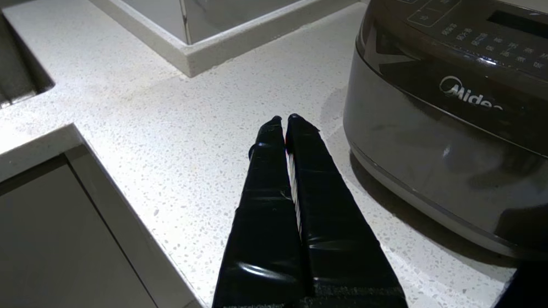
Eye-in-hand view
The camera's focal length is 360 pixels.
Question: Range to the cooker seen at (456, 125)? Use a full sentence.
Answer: The scene depth at the cooker seen at (456, 125) is 0.24 meters.

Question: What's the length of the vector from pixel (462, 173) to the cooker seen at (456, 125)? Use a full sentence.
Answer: From pixel (462, 173) to the cooker seen at (456, 125) it is 0.04 meters.

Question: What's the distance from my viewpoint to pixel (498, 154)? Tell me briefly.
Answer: The distance from the camera to pixel (498, 154) is 0.23 meters.

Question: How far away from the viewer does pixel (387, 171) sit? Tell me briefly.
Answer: The depth of pixel (387, 171) is 0.31 meters.

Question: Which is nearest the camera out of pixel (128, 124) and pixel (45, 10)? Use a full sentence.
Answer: Of pixel (128, 124) and pixel (45, 10), the one in front from the camera's view is pixel (128, 124).

